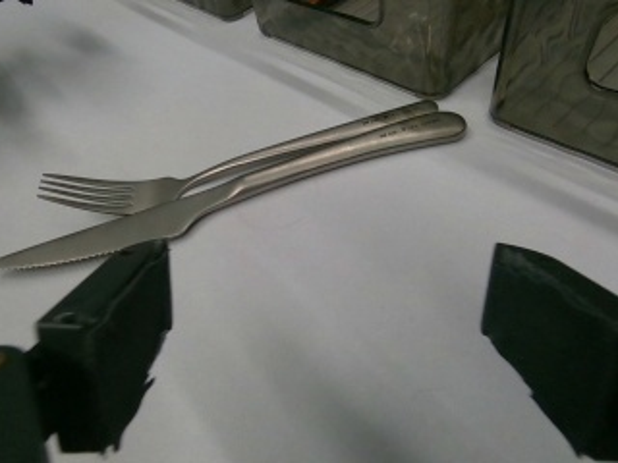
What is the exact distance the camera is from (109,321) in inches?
2.49

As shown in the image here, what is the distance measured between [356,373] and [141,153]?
168 mm

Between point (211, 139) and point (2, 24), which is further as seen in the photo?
point (2, 24)

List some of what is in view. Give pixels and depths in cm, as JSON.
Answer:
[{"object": "knife", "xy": [99, 238], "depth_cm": 18.7}, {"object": "fork", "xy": [99, 191], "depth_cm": 20.2}]

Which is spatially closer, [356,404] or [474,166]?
[356,404]

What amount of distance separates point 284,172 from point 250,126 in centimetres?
4.9

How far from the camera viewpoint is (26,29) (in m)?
0.375

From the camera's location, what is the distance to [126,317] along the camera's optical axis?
69 millimetres

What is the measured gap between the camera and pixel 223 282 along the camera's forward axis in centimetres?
16.7

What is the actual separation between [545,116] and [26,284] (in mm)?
238

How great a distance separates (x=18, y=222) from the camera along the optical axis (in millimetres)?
210

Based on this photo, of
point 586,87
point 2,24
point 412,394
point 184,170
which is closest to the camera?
point 412,394

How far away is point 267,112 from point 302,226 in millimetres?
85

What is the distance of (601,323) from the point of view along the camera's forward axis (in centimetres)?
6.5

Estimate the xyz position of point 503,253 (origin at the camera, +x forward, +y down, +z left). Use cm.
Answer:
(8.8, 0.5, -4.0)

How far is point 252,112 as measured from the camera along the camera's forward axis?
23.2 centimetres

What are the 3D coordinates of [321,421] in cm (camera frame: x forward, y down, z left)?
(12.9, 5.8, -0.4)

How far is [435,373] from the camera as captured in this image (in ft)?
0.435
